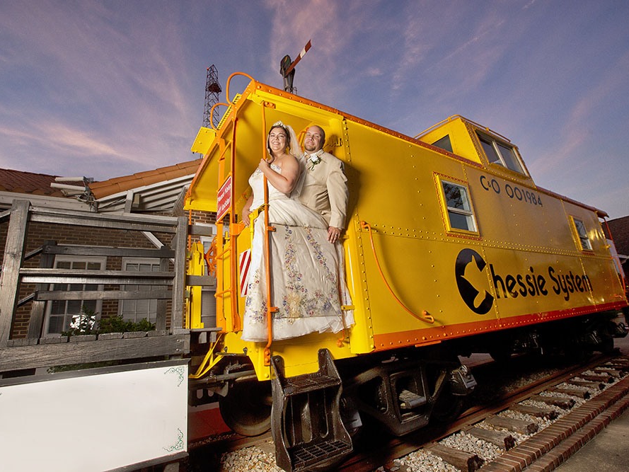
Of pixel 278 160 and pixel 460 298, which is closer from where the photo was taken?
pixel 278 160

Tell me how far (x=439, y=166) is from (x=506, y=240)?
1393 mm

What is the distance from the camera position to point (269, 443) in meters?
3.20

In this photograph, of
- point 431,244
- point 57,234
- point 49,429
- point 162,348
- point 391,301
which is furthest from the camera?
point 57,234

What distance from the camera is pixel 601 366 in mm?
5537

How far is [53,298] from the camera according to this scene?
2982mm

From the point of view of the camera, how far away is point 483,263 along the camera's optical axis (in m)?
3.58

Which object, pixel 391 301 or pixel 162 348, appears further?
pixel 391 301

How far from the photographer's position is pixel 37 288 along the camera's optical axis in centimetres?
348

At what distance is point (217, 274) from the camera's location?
10.7 ft

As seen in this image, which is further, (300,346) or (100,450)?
(300,346)

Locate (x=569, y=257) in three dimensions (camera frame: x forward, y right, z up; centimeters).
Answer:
(514, 418, -34)

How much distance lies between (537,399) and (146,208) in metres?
8.32

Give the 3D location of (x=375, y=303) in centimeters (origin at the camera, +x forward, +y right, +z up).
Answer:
(253, 49, -54)

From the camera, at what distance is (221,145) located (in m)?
3.04

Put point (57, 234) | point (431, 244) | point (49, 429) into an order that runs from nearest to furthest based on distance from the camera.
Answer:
point (49, 429) → point (431, 244) → point (57, 234)

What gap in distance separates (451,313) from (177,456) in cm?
248

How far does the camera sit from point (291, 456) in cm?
200

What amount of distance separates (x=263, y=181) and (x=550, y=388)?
16.7 ft

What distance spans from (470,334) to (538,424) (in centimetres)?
128

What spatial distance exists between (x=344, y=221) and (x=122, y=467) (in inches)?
82.1

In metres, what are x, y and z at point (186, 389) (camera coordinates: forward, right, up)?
(2.01, -0.81, -0.97)

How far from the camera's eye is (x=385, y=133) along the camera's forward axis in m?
3.26
